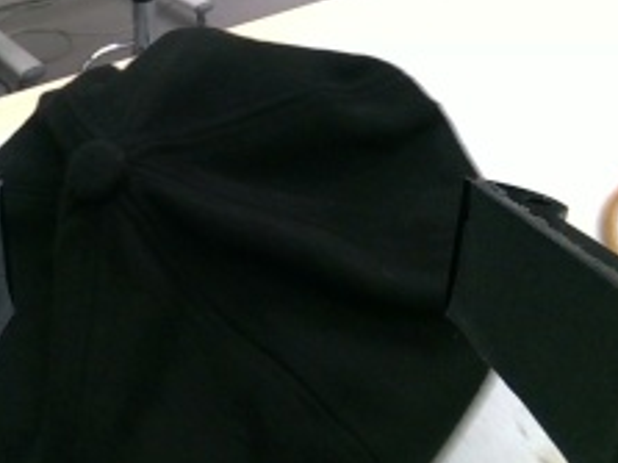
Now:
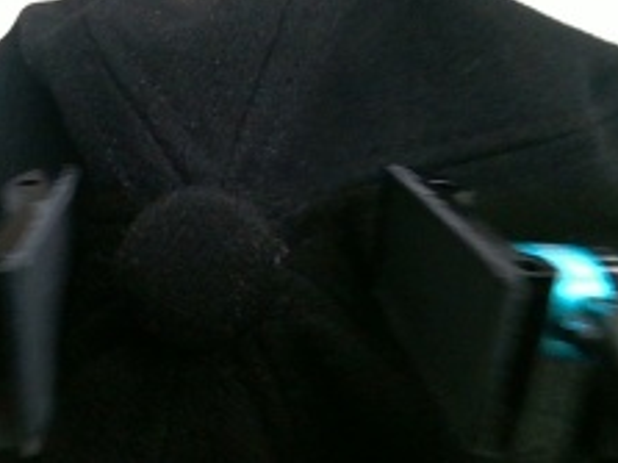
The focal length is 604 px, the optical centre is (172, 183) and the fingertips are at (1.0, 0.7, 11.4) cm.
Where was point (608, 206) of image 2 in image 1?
[353, 129]
